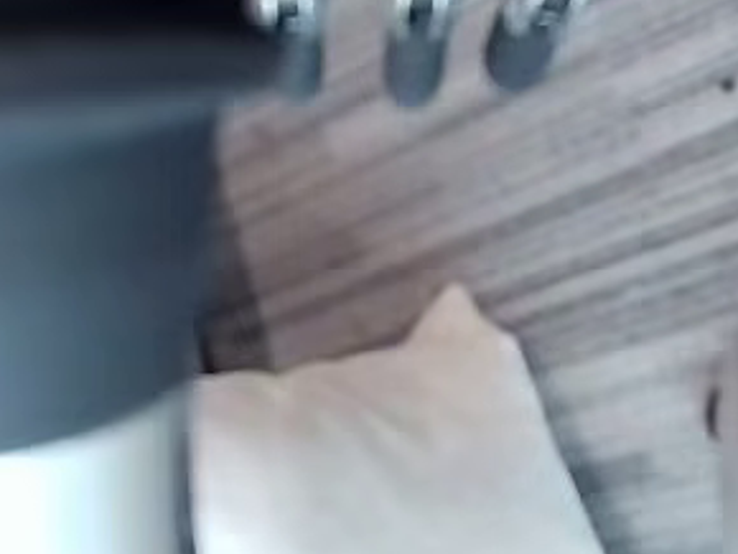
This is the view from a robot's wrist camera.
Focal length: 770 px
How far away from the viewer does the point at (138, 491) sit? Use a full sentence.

From where the picture was taken, the point at (138, 491) is about 63 mm away.

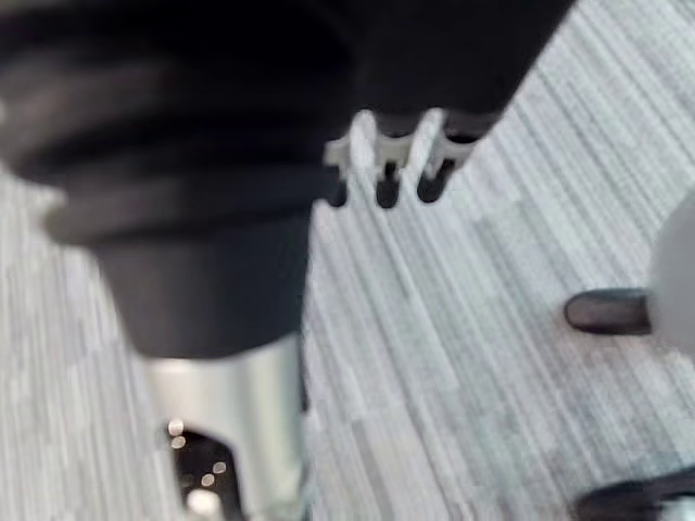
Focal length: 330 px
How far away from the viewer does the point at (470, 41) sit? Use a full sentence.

From where the picture was taken, the point at (470, 41) is about 54 mm away.

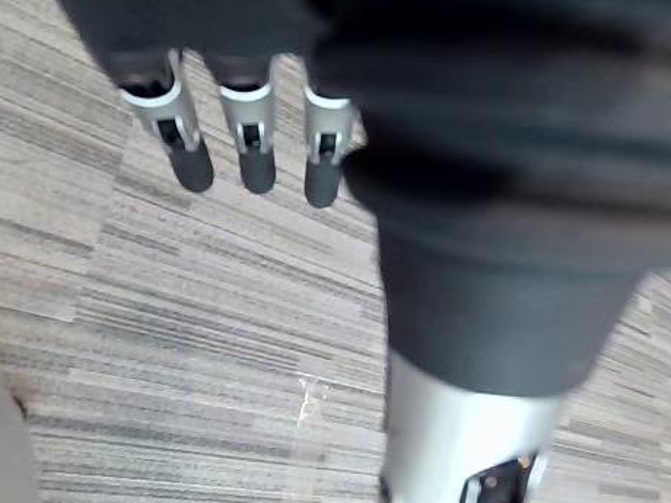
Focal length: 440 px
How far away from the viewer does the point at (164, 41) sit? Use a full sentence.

From where the picture was taken, the point at (164, 41) is about 85 mm away.

